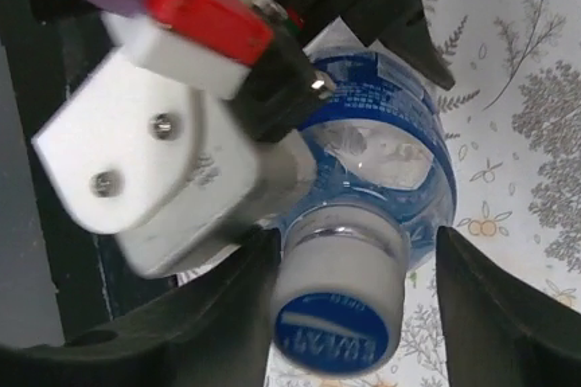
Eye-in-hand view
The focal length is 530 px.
Which way should the bottle at column 378, row 202 be pushed to move it toward the middle of the photo, right or left?
(A) left
(B) right
Answer: A
Looking at a transparency of this image from its reverse side, is the bottle at column 378, row 202 to the right or left?
(A) right
(B) left
Answer: B
